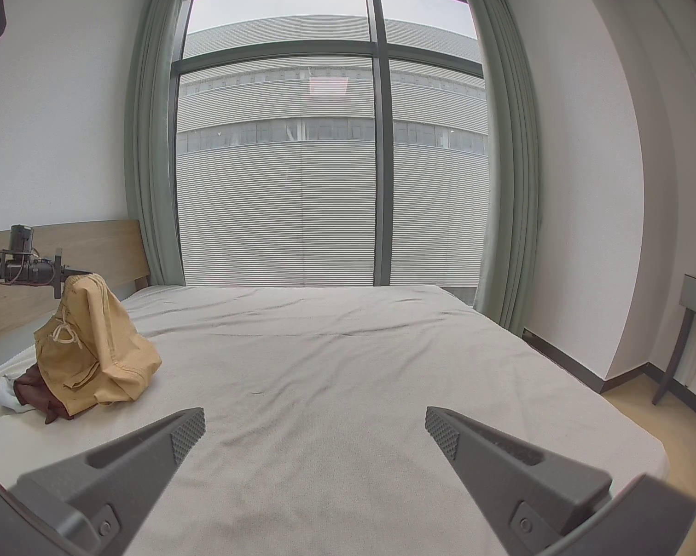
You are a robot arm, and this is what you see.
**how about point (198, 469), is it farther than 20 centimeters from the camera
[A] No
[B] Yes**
[B] Yes

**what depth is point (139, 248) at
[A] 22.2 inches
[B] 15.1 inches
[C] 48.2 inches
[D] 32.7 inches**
[C] 48.2 inches

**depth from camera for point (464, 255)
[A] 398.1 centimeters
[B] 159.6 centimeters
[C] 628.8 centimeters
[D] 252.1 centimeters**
[B] 159.6 centimeters

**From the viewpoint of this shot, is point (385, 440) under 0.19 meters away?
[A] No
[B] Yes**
[A] No

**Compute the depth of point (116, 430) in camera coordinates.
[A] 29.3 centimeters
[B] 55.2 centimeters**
[A] 29.3 centimeters

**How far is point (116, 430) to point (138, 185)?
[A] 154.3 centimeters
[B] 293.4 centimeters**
[A] 154.3 centimeters

